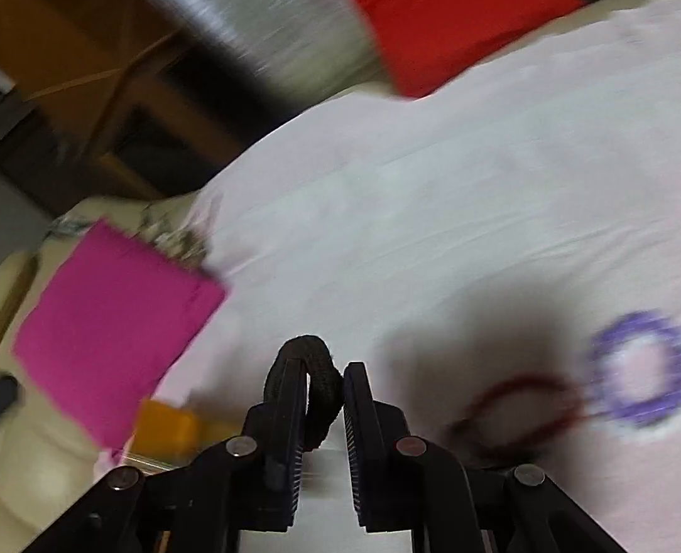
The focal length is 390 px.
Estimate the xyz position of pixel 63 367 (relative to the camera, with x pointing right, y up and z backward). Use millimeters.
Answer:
(-510, -172, -568)

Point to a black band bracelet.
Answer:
(313,392)

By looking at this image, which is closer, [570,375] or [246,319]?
[570,375]

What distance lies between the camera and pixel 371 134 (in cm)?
53.0

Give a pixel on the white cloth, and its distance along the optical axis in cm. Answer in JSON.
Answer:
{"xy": [438, 206], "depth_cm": 36.2}

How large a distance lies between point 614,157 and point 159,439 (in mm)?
551

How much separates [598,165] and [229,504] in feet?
1.034

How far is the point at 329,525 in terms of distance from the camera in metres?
0.237

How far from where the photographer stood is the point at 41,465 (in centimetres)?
55.0

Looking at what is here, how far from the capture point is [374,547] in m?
0.204

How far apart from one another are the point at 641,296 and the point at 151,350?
653mm

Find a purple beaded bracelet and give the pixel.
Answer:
[642, 376]

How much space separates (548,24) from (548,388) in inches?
22.40

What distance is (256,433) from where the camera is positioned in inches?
3.72

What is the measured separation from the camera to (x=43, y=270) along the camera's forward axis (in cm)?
83.2

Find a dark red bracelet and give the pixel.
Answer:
[520,413]

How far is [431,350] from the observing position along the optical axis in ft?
0.878

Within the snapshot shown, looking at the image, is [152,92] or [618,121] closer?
[618,121]

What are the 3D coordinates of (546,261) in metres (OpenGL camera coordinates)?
(0.141, 0.010, -0.238)

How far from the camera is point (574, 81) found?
312 mm

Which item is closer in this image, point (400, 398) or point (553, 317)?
point (553, 317)
